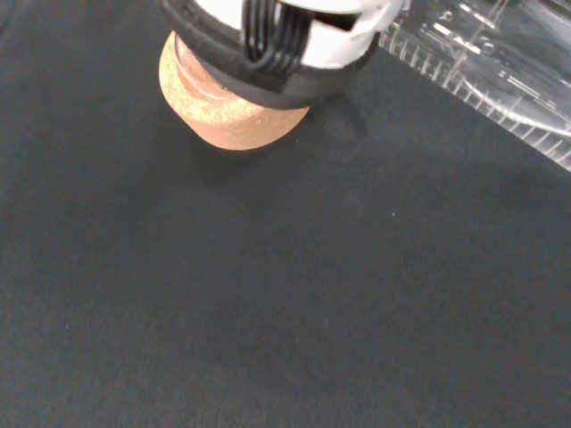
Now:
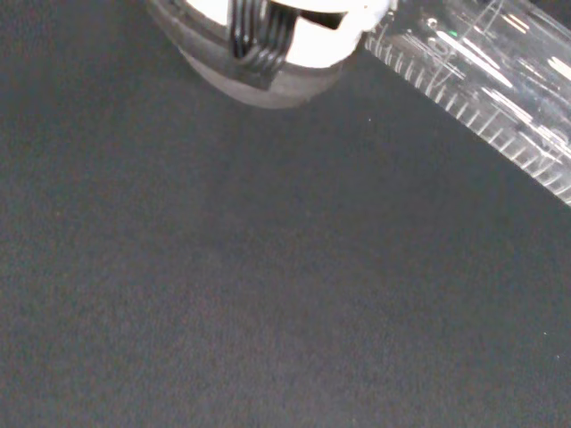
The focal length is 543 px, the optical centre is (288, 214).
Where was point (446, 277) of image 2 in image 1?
[500, 404]
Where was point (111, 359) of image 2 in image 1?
out of view
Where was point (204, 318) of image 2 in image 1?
out of view
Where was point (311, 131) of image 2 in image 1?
[330, 230]
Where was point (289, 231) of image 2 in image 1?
[304, 343]
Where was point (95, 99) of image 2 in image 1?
[120, 209]
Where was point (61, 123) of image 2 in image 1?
[85, 234]
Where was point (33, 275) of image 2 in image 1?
[33, 394]
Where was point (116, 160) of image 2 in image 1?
[130, 268]
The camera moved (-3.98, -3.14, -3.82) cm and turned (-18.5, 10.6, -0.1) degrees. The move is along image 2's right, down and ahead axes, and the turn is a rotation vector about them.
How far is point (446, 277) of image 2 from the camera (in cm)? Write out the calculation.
In image 1: (500, 404)
Lens distortion: small
Without the rotation = (500, 404) rotated by (18.5, -10.6, 0.1) degrees = (382, 217)
Shift in x = 382 − 446 = -64 px
Pixels from centre = 382 − 288 = 94 px
Depth = (focal length × move right − pixels from centre × move ahead) ÷ shift = (543 × (-3.98) − 94 × (-3.82)) ÷ (-64) = (-2161.14 − (-359.08)) ÷ (-64) = -1802.06 ÷ (-64) = 28.2 cm
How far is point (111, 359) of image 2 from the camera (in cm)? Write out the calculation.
In image 1: out of view, so can't triangulate
Depth ≈ 29.8 cm
